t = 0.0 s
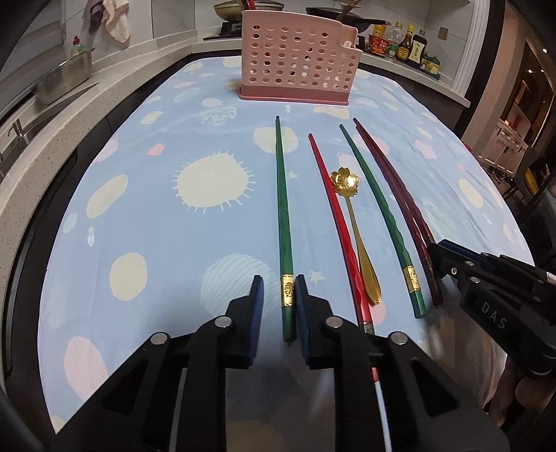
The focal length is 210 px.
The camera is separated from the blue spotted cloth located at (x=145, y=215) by 0.144 metres.
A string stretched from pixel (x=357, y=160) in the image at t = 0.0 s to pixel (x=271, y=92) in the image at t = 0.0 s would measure 0.175 metres.
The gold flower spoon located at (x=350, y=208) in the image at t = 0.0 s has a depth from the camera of 0.168 metres.
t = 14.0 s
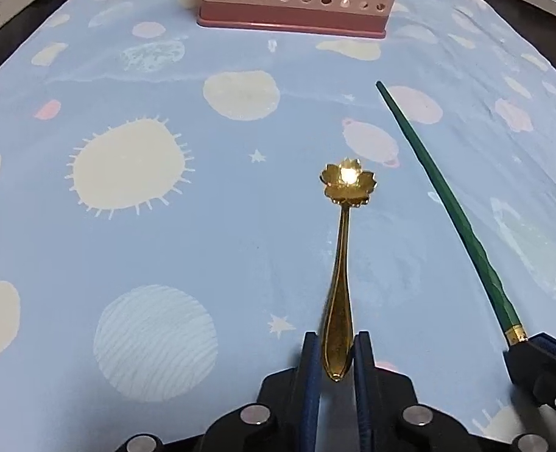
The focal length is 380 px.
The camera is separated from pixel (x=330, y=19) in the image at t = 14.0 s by 0.307 metres.
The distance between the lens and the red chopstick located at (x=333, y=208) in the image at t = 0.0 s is 0.164 metres.
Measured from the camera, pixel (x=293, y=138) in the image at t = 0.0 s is 0.218 metres away.
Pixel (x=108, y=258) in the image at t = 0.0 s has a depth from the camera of 0.120 metres.
